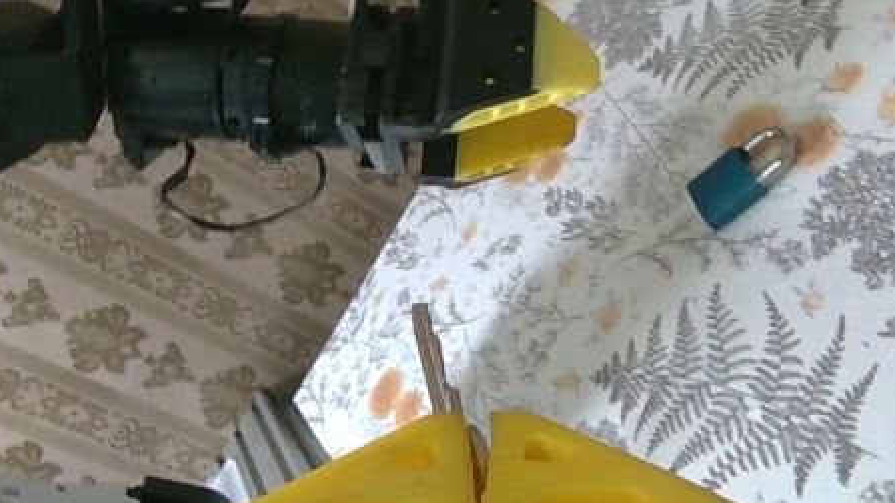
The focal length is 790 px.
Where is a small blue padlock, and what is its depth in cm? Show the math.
Location: (729, 187)
Endpoints: (699, 211), (791, 137)
Span in pixels = √((791 - 699)² + (211 - 137)²) = 118 px
True span ≈ 6.1 cm
Depth = focal length × true span / span in pixels = 790 × 6.1 / 118 = 40.8 cm
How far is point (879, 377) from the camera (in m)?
0.311
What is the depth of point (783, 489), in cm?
31.6
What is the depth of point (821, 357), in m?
0.334
